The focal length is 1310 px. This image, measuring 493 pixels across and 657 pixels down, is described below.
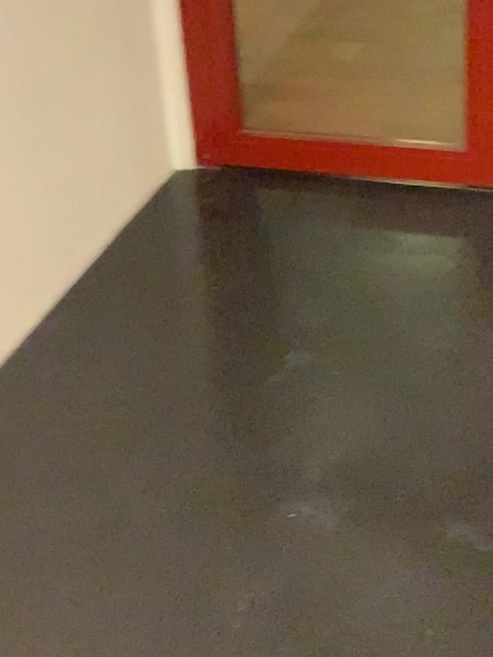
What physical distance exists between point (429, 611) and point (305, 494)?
0.34 m

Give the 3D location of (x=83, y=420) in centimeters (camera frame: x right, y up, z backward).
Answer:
(-30, -17, -252)

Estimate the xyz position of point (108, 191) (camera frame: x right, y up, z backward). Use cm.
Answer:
(-32, 32, -309)

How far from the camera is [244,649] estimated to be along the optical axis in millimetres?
2004

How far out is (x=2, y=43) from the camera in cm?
254

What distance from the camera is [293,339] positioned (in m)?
2.69

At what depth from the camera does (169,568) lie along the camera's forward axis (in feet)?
7.09

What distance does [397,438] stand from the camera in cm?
240

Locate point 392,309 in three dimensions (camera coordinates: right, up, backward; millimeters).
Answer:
(306, 40, -2763)

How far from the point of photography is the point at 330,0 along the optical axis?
4.50m

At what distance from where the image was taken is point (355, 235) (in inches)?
120

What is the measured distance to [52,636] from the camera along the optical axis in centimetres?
206

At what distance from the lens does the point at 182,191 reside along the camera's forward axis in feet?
10.9
